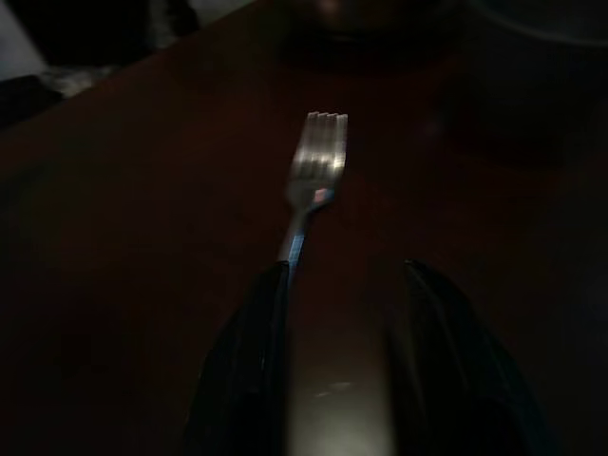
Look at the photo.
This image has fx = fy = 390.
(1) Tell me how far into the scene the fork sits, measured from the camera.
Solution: 167 millimeters
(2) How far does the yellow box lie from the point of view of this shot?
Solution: There isn't a yellow box in this view.
